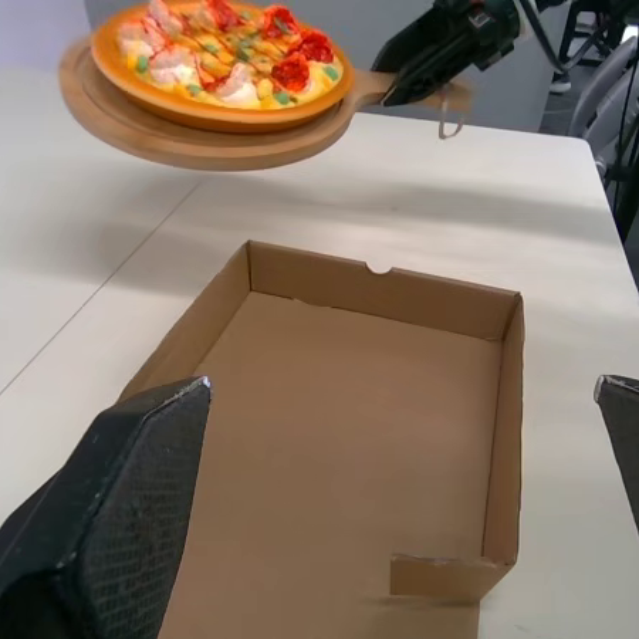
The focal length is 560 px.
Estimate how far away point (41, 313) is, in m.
0.388
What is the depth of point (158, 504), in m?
0.073
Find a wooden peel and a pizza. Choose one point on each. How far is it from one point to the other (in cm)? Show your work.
Wooden peel: at (94, 100), depth ≈ 32.4 cm
Pizza: at (217, 53), depth ≈ 34.5 cm
Difference in the image plane ≈ 7.7 cm
Depth difference = 34.5 - 32.4 = 2.1 cm
Distance = √(difference in the image plane² + depth difference²) = √(7.7² + 2.1²) = 8.0 cm
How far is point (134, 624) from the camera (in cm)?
6.6
